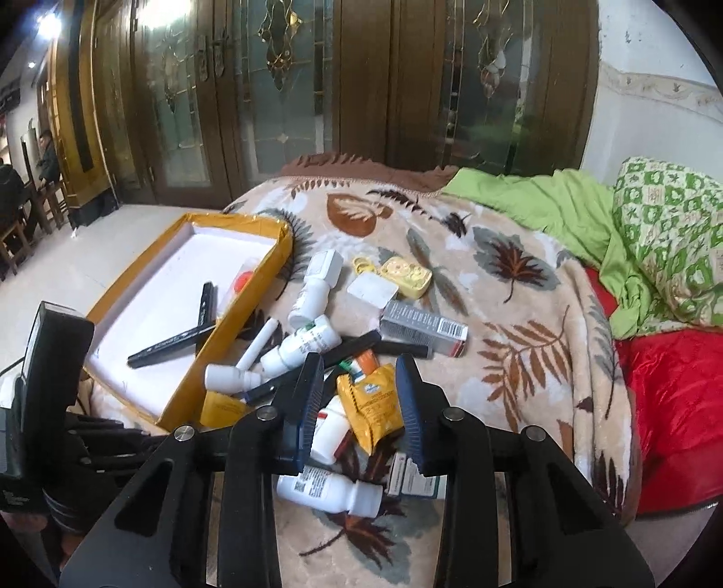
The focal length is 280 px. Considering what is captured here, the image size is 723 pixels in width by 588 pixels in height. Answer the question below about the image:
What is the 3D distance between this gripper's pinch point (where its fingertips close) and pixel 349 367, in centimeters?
13.4

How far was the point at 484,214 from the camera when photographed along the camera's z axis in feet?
1.452

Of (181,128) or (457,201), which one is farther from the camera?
(181,128)

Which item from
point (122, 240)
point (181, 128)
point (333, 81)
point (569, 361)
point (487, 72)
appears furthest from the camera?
point (122, 240)

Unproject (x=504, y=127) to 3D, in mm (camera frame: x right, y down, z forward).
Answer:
(533, -615, 782)

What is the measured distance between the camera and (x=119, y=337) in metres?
0.278

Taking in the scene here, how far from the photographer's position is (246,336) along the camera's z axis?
0.998 feet

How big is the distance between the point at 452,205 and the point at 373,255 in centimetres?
20.3

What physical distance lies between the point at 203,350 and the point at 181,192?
1.781 m

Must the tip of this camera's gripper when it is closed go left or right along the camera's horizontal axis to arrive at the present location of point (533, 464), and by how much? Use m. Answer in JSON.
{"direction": "right", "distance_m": 0.044}

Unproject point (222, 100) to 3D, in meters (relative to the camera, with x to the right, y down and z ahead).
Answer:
(-0.678, -0.971, 1.008)

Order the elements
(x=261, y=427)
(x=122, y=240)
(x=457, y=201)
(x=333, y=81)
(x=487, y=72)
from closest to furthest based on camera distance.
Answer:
(x=261, y=427)
(x=457, y=201)
(x=487, y=72)
(x=333, y=81)
(x=122, y=240)

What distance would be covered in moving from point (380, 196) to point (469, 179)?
190 mm

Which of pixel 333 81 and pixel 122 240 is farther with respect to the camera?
pixel 122 240

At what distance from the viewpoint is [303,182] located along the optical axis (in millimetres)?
590

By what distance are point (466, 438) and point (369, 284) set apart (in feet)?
0.901

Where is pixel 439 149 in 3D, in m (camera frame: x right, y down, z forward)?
(0.310, -0.559, 0.933)

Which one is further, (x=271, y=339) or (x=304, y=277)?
(x=304, y=277)

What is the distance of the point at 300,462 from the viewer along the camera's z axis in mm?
68

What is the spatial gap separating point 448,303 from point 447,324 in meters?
0.064

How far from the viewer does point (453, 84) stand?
0.741 m

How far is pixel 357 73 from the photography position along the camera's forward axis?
0.802 meters

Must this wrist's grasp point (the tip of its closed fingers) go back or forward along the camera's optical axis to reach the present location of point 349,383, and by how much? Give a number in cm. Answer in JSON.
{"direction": "forward", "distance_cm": 8.5}

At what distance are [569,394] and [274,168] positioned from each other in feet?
4.556

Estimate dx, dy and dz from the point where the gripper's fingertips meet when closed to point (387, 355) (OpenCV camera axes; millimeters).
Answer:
(29, 26, 163)

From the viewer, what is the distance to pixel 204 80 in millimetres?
937

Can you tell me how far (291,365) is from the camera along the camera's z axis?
254mm
